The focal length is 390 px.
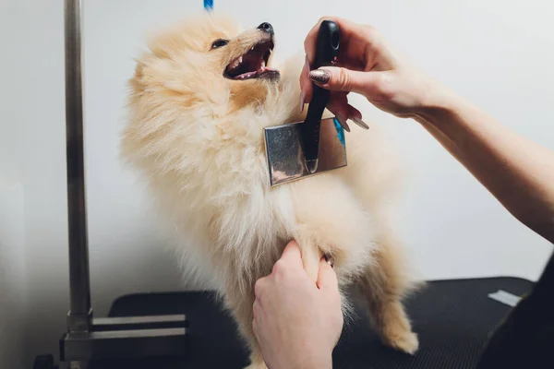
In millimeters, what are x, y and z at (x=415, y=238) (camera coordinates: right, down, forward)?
(433, 170, 1219)

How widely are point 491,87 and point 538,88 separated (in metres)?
0.15

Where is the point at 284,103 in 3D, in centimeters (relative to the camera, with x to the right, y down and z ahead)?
(1, -13, 61)

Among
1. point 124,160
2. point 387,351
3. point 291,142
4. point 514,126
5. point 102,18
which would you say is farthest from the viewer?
point 514,126

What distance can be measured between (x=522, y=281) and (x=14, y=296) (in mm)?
1453

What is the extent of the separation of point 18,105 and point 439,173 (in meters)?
1.19

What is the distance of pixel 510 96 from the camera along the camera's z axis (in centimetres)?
117

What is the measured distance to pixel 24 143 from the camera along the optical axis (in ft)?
3.29

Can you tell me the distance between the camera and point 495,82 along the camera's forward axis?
1.16 metres

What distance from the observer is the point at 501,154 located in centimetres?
60

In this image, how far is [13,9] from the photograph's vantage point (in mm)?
939

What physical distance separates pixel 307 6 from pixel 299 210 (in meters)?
0.70

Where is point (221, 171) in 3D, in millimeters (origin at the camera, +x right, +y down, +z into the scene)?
(-83, -20, 579)

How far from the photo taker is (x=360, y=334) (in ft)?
2.94

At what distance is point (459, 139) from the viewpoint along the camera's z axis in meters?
0.62

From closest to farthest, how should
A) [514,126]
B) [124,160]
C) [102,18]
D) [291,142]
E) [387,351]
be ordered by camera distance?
1. [291,142]
2. [124,160]
3. [387,351]
4. [102,18]
5. [514,126]

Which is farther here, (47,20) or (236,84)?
(47,20)

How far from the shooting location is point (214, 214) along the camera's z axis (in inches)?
23.4

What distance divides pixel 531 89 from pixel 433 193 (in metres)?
0.42

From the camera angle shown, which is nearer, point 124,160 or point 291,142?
point 291,142

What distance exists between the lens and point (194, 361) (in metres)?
0.82

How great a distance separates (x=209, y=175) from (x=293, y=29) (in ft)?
2.05

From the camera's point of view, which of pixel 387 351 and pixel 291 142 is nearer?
pixel 291 142
